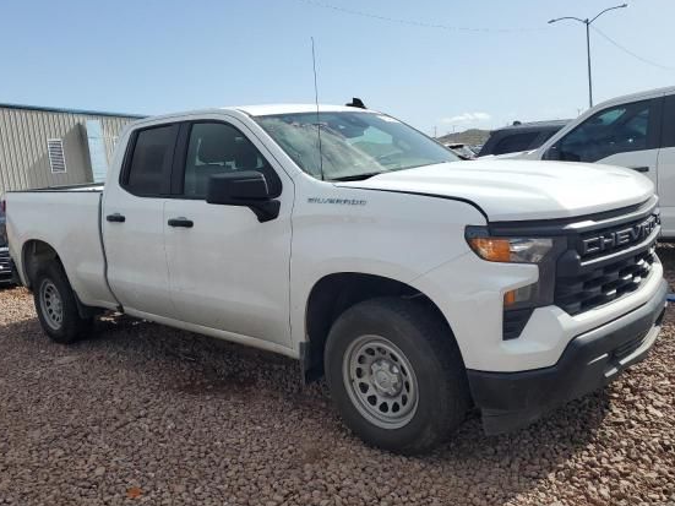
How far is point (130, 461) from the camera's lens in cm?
353

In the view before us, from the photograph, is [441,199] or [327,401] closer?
[441,199]

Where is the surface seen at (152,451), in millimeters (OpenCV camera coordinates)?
(-1037, 1113, 3640)

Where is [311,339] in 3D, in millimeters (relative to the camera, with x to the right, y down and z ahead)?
(-145, 490, 3659)

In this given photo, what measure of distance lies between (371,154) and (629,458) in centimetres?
222

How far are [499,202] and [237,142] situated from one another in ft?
6.26

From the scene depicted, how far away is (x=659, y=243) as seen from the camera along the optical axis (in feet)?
27.1

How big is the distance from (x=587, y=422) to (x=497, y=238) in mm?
1444

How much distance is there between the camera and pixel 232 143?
13.7 feet

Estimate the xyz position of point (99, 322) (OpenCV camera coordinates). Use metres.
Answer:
(-2.33, 0.68, 6.39)

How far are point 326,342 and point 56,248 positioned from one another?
126 inches

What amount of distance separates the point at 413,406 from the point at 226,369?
2154 millimetres

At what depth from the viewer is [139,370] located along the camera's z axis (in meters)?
5.10

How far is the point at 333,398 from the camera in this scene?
3.58 meters

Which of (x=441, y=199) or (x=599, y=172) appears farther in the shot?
(x=599, y=172)

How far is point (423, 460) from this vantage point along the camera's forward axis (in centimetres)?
330

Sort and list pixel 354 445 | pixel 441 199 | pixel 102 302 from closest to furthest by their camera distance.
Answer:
pixel 441 199 < pixel 354 445 < pixel 102 302

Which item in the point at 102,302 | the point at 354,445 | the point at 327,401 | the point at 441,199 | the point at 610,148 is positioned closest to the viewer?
the point at 441,199

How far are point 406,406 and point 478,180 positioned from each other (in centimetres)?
119

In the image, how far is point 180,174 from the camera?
14.7ft

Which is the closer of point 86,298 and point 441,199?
point 441,199

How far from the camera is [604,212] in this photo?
3.06m

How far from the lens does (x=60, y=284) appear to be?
576 centimetres
